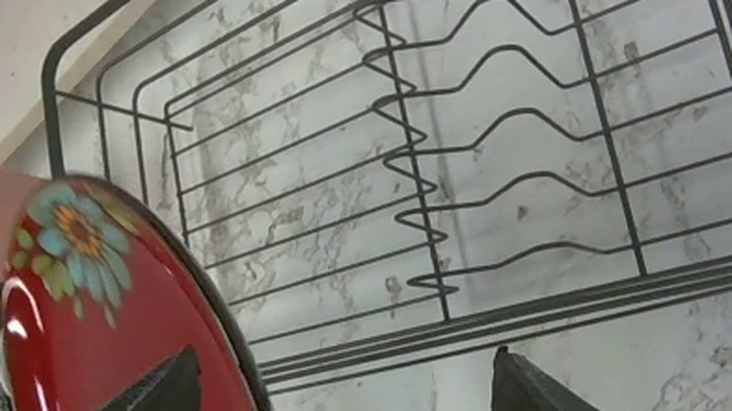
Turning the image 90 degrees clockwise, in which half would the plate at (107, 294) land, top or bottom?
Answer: Top
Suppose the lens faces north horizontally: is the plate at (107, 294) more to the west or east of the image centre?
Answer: West
